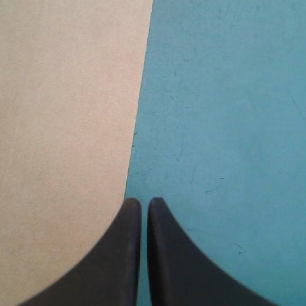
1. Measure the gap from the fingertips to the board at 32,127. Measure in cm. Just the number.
18.4
